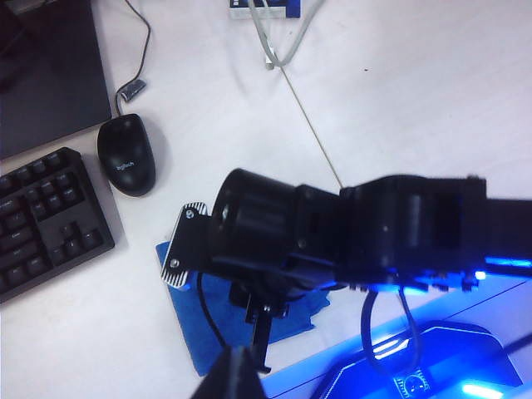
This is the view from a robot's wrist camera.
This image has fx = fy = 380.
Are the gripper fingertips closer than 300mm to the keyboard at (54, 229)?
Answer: no
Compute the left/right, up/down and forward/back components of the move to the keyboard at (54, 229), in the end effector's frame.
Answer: 251mm left / 167mm down / 308mm forward
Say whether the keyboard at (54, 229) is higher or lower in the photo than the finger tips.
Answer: higher
